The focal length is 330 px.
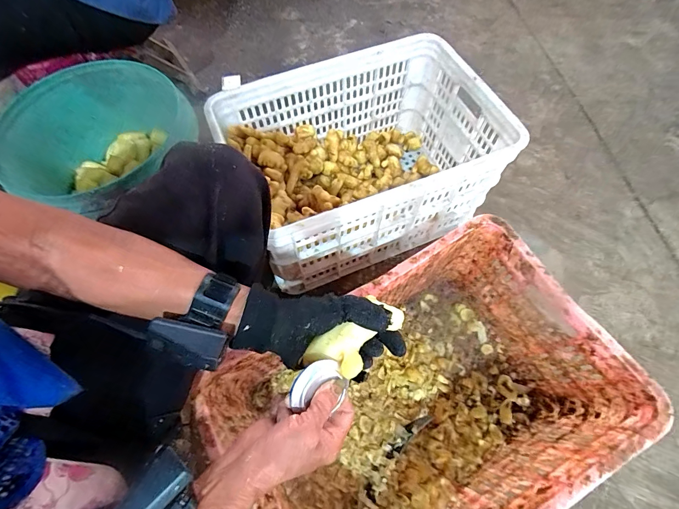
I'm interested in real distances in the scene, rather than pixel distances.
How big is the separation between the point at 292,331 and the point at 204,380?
184 millimetres

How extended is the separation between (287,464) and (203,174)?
0.296 m

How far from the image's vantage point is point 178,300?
32.4cm

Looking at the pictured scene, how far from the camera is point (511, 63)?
1.075 metres

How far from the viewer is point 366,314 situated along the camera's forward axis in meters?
0.346

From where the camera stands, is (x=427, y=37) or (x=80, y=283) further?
(x=427, y=37)

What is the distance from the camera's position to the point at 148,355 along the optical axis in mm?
384

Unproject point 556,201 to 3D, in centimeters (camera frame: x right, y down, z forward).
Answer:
(56.3, -13.7, 86.7)

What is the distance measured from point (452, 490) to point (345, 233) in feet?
1.458

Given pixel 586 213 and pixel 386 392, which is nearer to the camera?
pixel 386 392

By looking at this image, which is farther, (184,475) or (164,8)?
(164,8)

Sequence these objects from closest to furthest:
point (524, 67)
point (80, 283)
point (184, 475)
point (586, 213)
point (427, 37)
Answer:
1. point (184, 475)
2. point (80, 283)
3. point (427, 37)
4. point (586, 213)
5. point (524, 67)

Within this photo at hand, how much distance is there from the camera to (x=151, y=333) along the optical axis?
29.8 centimetres

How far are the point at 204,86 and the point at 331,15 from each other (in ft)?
1.762

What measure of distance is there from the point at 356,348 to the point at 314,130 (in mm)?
603

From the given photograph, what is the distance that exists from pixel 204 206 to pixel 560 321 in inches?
20.47

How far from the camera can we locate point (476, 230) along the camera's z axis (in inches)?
21.52

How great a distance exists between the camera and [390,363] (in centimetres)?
67.0

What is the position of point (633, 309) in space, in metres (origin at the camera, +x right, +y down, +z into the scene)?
(0.648, 0.121, 0.738)

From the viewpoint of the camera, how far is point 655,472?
615 mm

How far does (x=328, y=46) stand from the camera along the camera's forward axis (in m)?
1.131

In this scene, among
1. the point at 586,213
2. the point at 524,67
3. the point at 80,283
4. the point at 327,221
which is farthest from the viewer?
the point at 524,67

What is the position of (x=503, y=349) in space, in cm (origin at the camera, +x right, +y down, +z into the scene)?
(33.8, 19.6, 69.2)
